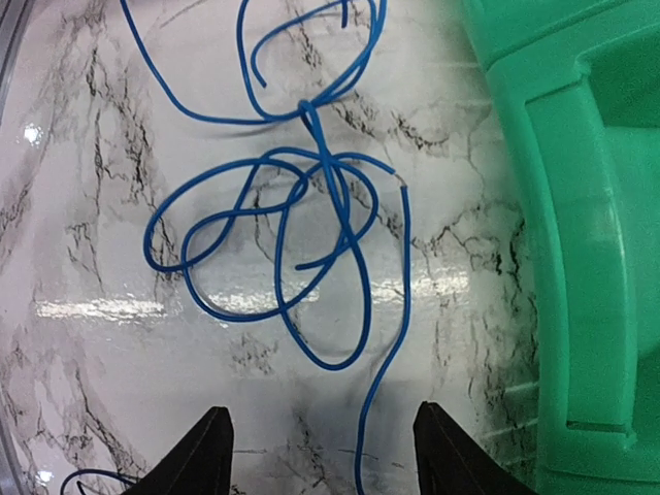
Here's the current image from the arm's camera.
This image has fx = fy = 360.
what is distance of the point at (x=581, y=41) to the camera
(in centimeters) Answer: 6.3 centimeters
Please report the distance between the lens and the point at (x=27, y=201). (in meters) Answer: 0.127 meters
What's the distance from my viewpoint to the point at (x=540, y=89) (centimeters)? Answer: 7.5 centimeters
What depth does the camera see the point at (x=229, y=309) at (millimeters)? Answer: 117 millimeters
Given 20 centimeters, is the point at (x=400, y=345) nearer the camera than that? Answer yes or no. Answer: yes
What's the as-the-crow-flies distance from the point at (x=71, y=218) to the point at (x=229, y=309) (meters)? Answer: 0.081 meters
